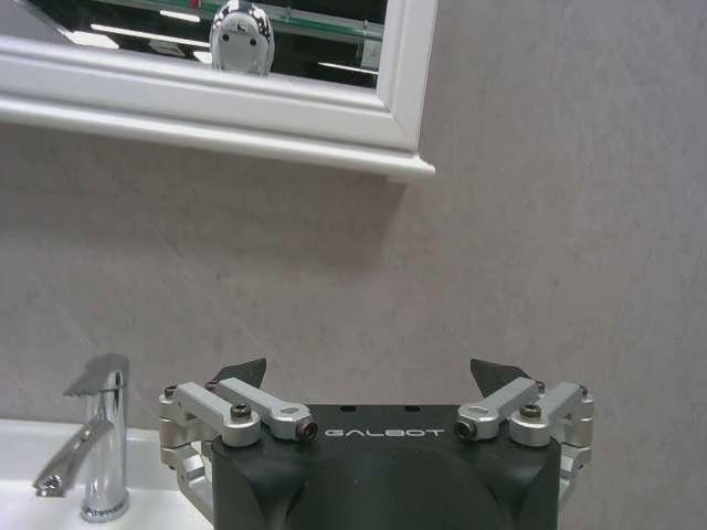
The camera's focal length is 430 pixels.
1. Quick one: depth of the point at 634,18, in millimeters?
About 530 mm
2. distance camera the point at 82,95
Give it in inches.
About 15.7 in
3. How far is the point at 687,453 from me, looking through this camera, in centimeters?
About 63.5 cm
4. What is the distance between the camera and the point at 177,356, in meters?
About 0.551 m
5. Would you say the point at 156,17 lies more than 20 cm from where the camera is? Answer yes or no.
Yes
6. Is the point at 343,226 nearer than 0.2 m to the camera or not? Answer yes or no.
No
